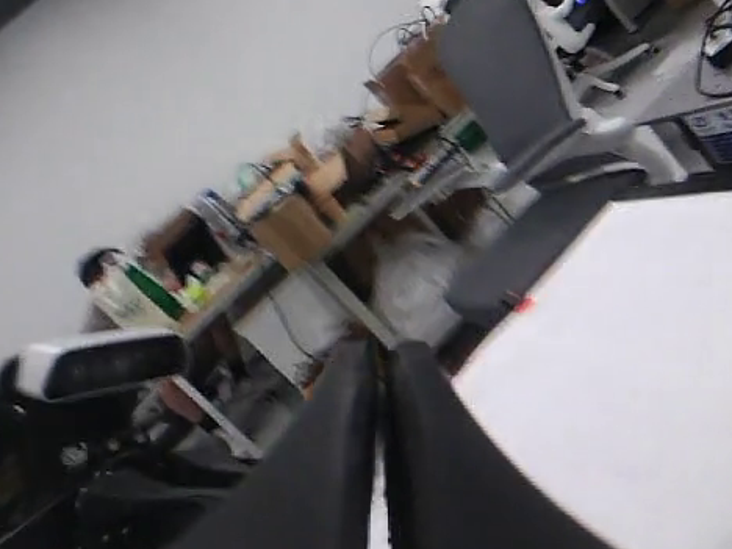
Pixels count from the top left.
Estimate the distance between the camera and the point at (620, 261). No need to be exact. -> 0.8 m
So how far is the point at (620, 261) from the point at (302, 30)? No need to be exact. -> 3.3 m
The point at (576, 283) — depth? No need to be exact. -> 0.8 m
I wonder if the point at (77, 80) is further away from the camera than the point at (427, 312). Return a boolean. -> True
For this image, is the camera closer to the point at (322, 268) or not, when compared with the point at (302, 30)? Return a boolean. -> True
